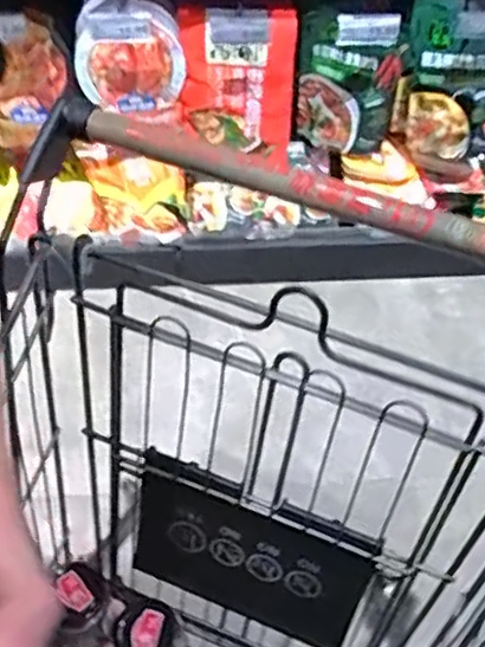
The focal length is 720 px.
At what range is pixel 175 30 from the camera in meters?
1.226

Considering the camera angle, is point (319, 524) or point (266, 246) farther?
point (266, 246)

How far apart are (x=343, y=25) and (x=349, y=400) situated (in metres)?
0.854

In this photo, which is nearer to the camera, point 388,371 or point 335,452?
point 388,371

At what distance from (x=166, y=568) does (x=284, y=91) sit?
2.929 feet

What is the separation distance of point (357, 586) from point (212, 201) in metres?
0.958

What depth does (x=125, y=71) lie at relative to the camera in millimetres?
1241

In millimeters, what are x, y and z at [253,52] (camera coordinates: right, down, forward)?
(19, -446, 1220)

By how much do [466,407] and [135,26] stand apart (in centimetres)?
85.4

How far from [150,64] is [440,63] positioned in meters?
0.492

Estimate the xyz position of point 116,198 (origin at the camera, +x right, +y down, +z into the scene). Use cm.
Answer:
(-24.0, -23.8, 140.4)

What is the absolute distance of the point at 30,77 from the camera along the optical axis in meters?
1.260

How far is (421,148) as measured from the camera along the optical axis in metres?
1.408

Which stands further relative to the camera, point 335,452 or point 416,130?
point 416,130

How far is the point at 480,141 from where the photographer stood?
1.442 meters

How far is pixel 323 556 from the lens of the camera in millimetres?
611

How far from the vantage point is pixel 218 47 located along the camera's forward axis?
47.99 inches

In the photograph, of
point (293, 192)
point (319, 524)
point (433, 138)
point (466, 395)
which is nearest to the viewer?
point (466, 395)

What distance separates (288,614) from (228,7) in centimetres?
92.2

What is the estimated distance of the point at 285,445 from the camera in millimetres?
584

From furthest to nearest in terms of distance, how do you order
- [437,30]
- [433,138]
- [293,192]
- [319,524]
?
[433,138] → [437,30] → [319,524] → [293,192]

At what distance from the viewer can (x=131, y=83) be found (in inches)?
49.36

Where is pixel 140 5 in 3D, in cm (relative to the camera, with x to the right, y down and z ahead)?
(-16.5, -51.3, 120.4)
